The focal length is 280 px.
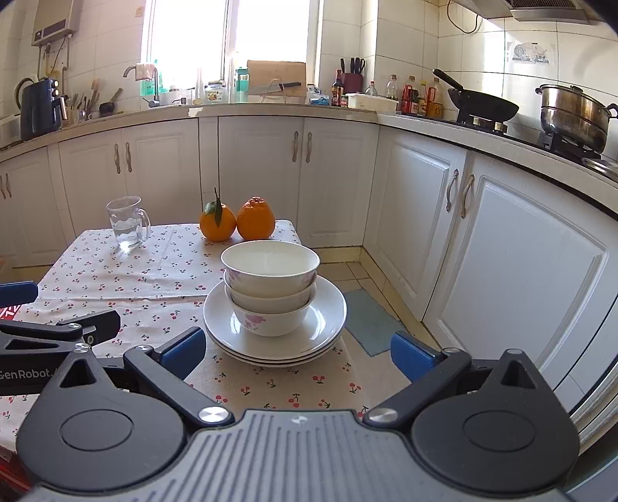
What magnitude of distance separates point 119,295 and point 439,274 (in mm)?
974

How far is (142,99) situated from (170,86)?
0.626ft

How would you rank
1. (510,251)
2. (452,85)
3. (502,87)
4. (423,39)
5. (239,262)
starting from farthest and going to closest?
(423,39) → (502,87) → (452,85) → (510,251) → (239,262)

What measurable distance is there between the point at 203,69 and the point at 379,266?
1.502 m

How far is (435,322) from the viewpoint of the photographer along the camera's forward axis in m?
0.987

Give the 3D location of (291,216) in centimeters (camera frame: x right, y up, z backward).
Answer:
(-3.7, 24.4, -144.0)

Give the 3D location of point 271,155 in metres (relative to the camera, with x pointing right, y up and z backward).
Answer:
(-0.126, 0.506, -1.254)

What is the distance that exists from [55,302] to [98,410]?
0.510 m

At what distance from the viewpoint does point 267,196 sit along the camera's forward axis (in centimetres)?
135.6

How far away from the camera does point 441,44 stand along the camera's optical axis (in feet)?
3.997

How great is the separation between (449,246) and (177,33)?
193.6 cm

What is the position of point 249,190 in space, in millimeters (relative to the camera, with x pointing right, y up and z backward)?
(-234, 356, -1321)

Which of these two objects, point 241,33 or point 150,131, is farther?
point 241,33

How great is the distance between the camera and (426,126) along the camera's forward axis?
84.6 cm

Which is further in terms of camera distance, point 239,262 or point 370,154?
point 370,154

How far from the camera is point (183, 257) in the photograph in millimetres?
540

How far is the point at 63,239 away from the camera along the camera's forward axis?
119.9cm

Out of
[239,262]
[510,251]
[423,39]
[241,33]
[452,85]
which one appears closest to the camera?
[239,262]

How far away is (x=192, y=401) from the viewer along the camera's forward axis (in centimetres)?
5.9

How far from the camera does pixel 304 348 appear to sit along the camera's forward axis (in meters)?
0.328

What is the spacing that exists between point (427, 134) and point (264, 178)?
2.499 ft

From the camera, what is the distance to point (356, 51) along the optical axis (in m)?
1.441

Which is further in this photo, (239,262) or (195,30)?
(195,30)
